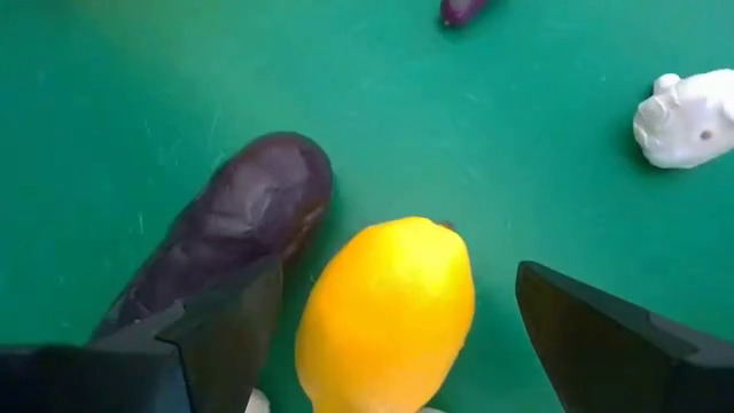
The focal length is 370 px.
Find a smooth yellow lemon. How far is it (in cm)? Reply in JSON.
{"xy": [384, 310], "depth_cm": 9.5}
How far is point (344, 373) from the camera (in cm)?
9.7
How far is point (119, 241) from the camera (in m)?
0.151
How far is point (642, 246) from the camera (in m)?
0.140
